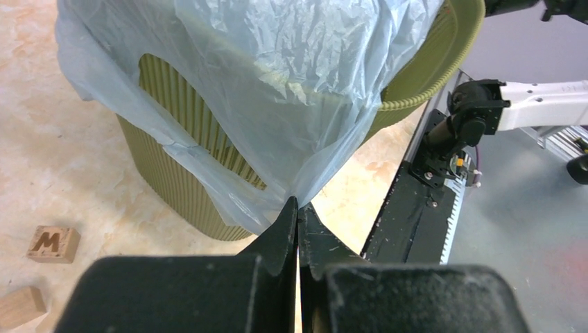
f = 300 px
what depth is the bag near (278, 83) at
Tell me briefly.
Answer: Maybe 11.1 centimetres.
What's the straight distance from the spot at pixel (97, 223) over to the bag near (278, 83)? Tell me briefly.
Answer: My estimate is 32.1 centimetres.
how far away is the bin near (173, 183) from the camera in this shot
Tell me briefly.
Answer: The bin near (173, 183) sits about 29.4 centimetres away.
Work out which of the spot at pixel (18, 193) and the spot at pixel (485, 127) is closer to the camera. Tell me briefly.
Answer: Looks like the spot at pixel (18, 193).
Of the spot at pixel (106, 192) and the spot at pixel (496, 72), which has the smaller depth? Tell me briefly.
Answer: The spot at pixel (106, 192) sits closer.
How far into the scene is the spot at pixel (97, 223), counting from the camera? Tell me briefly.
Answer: About 32.9 centimetres from the camera.
